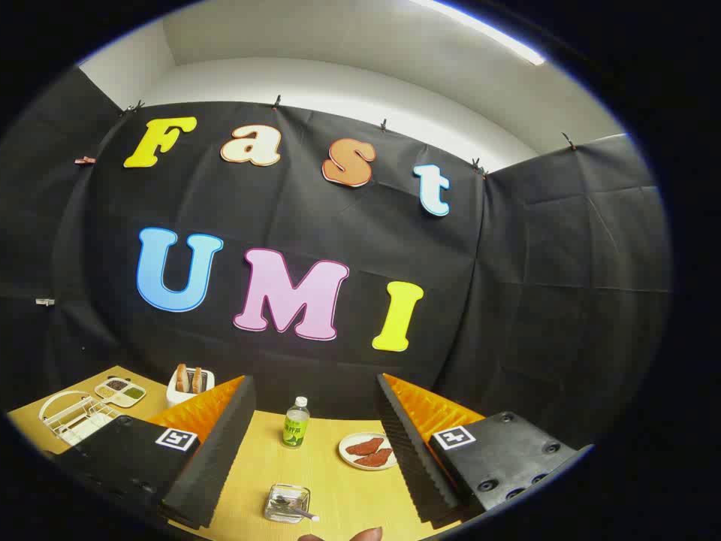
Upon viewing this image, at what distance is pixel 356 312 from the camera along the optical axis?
83.9 cm

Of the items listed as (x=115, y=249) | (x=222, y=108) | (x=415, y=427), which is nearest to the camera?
(x=415, y=427)

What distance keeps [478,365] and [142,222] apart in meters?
1.449

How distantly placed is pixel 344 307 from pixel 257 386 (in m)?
0.445

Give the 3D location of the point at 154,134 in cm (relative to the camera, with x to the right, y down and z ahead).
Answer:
(-80.7, -67.9, 58.4)

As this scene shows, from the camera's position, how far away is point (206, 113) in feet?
2.185

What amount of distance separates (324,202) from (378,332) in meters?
0.560

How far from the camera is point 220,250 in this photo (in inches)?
27.30

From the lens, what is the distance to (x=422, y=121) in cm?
102.5

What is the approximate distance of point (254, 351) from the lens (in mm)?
716

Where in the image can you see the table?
(253, 465)

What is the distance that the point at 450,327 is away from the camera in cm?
98.4

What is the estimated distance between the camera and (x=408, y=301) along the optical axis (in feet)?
2.992

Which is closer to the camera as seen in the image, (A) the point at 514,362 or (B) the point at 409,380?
(A) the point at 514,362

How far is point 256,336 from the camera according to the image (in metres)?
0.721

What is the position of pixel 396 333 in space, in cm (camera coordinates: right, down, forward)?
(14.3, 26.7, 89.5)

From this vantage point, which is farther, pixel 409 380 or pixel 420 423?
pixel 409 380

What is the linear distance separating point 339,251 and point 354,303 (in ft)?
0.685
